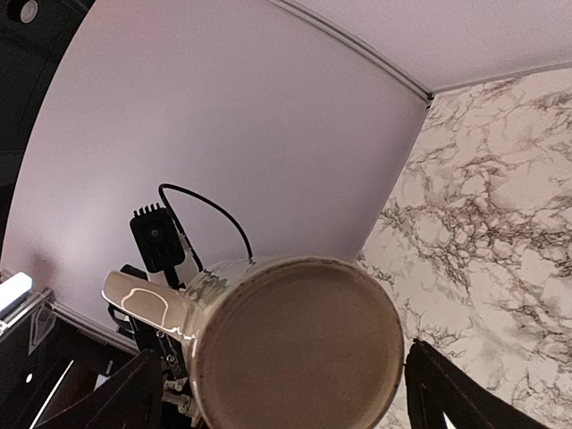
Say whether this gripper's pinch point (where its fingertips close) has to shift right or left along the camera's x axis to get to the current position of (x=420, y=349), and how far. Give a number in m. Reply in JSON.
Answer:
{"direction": "right", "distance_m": 0.044}

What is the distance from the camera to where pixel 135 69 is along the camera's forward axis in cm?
65.6

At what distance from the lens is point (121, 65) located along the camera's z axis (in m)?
0.65

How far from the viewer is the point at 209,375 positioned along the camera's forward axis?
0.256 feet

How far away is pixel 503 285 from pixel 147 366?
1.397ft

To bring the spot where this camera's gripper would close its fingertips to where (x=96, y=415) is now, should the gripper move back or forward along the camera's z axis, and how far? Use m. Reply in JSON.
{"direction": "back", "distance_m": 0.039}

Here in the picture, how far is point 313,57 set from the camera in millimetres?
720

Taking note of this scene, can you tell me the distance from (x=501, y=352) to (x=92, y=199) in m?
0.88

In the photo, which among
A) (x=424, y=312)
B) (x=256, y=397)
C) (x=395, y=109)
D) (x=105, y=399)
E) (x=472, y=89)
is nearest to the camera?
(x=105, y=399)

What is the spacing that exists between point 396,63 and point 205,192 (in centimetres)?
60.6

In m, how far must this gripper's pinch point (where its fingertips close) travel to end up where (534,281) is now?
0.37

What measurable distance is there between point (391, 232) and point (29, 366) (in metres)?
5.48

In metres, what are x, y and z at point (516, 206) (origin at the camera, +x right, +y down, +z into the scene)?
(0.349, -0.010, 0.360)

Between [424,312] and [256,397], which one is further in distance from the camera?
[424,312]

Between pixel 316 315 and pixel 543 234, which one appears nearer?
pixel 316 315

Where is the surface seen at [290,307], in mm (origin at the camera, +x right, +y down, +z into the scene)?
(4, 28, 89)

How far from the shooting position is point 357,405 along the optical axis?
0.295 ft

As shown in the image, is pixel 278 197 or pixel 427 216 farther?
pixel 278 197

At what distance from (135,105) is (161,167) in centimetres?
17.1

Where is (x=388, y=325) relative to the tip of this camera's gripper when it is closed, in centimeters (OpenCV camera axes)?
(3.6, -1.4, 0.2)

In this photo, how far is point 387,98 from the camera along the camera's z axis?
2.511ft

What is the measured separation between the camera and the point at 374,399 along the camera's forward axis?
3.58 inches

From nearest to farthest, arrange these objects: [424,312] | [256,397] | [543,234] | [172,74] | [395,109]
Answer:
[256,397]
[543,234]
[424,312]
[172,74]
[395,109]

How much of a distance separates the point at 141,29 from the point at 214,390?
0.83 metres

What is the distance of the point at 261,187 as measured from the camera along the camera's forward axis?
752 mm

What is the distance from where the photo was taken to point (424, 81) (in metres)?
0.72

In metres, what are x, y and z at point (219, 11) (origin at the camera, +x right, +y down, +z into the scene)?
(-0.152, -0.515, 0.664)
